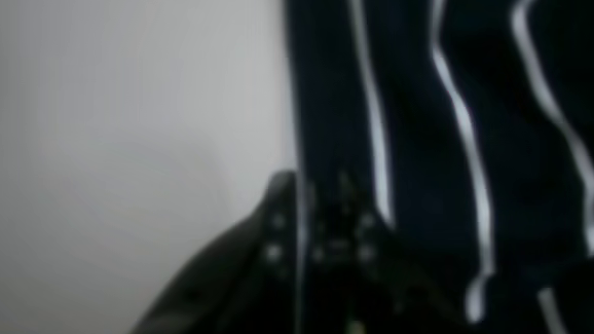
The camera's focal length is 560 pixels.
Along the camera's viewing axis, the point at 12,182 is 23 cm out.
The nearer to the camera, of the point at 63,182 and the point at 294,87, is the point at 294,87.
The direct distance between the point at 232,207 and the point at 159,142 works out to 4 cm.
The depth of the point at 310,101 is 17 cm.
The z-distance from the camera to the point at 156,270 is 19 cm.
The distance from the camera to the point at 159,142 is 20 cm.
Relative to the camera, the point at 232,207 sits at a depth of 18 cm.
